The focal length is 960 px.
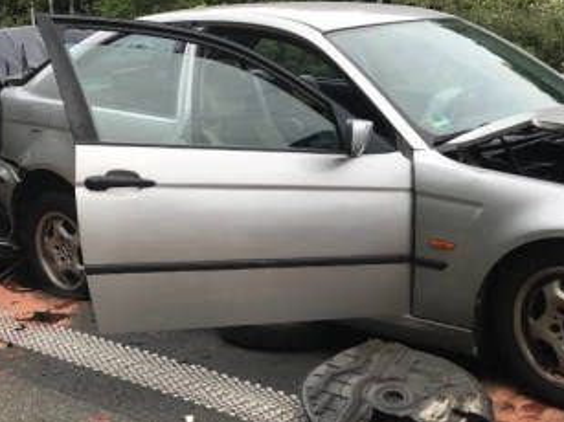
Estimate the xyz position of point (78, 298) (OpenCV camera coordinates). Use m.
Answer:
(-1.25, 0.53, 5.80)

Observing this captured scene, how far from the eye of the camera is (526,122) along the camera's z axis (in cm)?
453

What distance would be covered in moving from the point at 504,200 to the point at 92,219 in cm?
175

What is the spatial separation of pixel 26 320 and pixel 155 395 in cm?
146

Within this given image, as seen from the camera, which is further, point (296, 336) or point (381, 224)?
point (296, 336)

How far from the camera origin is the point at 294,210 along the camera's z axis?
13.7 ft

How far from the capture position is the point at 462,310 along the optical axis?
421 centimetres

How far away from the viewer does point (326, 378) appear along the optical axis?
4.21 meters

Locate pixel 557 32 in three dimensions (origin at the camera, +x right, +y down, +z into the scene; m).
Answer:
(3.46, -2.26, 12.57)

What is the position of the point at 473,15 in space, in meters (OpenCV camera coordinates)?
(2.82, -2.90, 14.67)

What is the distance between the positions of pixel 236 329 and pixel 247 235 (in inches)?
43.3

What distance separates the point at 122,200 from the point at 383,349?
53.6 inches

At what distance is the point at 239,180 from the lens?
4225 millimetres

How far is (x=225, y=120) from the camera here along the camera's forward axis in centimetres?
441

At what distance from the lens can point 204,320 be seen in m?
4.29

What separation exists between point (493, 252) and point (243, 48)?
4.70 ft

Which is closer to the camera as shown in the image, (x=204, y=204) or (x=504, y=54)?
(x=204, y=204)

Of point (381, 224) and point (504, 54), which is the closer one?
point (381, 224)

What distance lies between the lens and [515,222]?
402 centimetres

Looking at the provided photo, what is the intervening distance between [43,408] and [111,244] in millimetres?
798

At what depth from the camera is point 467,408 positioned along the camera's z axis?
3.98 m
